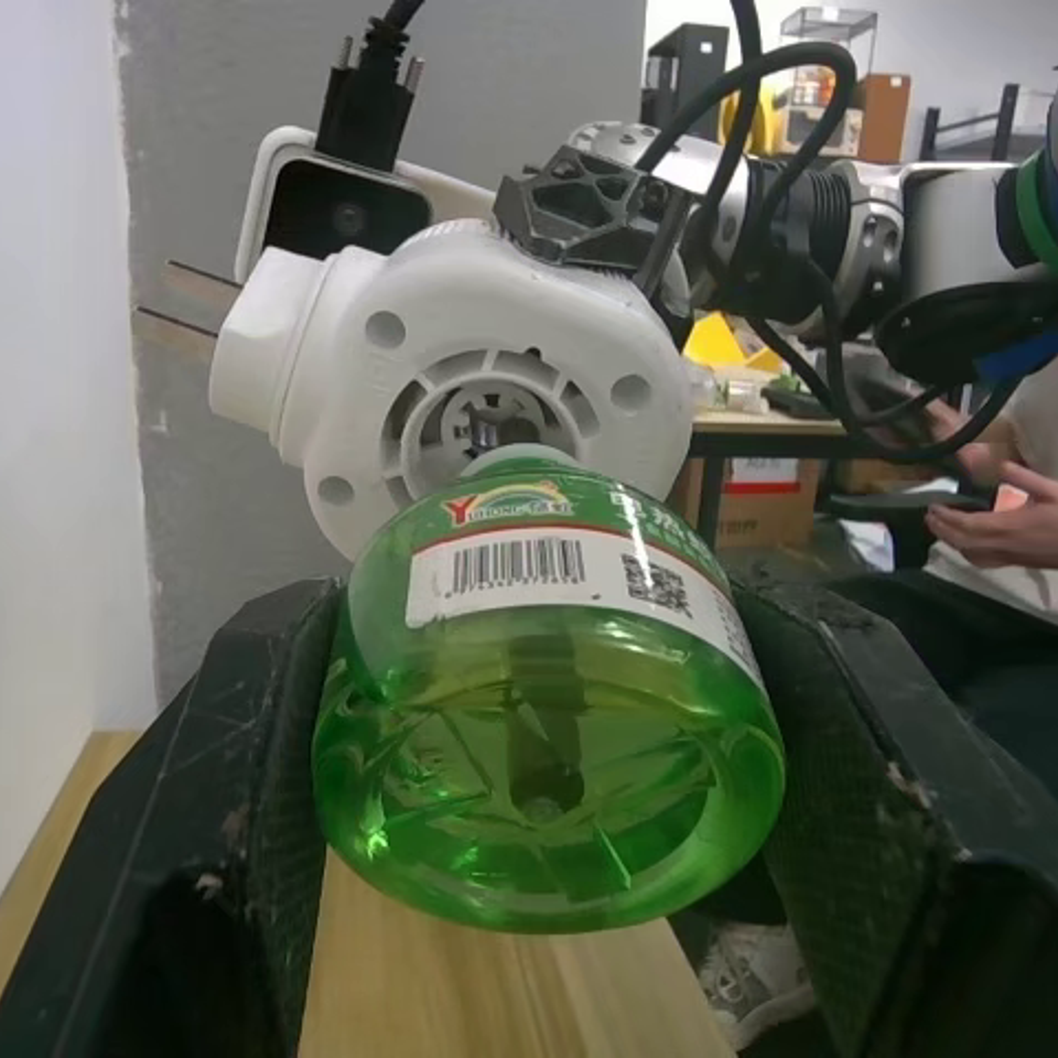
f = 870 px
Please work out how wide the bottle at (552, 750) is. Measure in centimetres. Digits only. 4.0
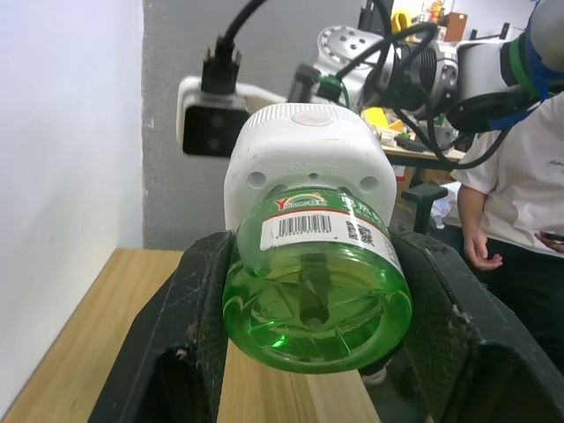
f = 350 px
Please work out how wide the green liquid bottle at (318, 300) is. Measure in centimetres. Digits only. 3.7
